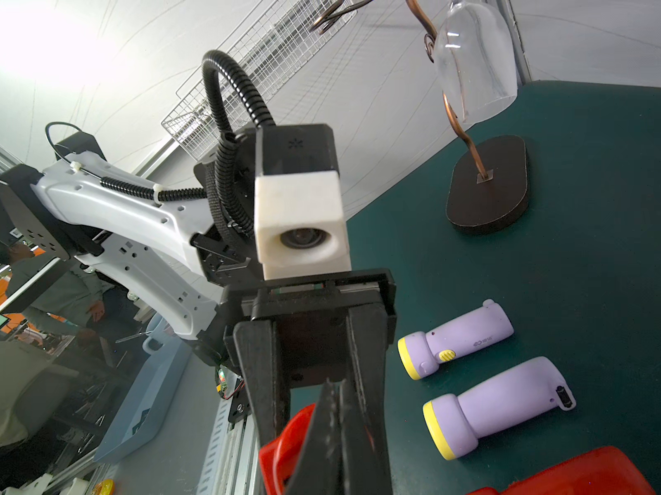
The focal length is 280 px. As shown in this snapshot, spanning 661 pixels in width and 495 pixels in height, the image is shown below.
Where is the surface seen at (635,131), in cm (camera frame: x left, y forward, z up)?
(-40.4, 36.3, 14.3)

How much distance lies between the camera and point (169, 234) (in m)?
0.260

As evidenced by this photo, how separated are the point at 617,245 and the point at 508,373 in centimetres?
18.4

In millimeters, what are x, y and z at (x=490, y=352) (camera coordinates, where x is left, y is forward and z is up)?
(-172, 302, -106)

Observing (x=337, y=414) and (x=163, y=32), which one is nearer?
(x=337, y=414)

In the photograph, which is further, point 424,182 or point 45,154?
point 45,154

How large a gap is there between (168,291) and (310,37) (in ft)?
1.720

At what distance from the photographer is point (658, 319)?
23.7 centimetres

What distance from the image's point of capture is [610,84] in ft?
1.462

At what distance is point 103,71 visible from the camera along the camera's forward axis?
59.1cm

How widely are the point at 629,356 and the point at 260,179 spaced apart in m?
0.326

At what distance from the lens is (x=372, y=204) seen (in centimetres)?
66.3

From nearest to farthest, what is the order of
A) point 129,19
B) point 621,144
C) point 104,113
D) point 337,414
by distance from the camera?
point 337,414, point 621,144, point 129,19, point 104,113

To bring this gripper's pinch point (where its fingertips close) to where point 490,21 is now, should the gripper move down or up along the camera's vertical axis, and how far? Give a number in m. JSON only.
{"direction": "up", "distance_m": 0.251}

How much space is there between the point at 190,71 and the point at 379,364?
69.9 centimetres

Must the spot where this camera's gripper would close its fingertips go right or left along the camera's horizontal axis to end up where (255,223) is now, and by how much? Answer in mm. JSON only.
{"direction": "left", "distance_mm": 28}

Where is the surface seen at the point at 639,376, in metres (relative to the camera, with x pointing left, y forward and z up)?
(-0.248, 0.224, -0.097)

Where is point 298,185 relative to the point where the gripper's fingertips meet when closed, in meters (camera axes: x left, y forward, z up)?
(0.013, 0.009, 0.071)

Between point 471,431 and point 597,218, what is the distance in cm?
27.2

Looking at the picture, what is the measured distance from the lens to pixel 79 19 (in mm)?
544

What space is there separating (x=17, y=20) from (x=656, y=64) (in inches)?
43.17

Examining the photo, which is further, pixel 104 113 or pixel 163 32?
pixel 104 113

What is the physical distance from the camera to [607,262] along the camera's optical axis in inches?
11.33

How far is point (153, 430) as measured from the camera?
63.9 centimetres

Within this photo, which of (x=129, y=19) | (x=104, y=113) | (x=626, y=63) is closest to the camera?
(x=626, y=63)

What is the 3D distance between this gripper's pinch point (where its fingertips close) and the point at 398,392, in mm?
278

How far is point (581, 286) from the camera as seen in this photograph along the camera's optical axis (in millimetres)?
288
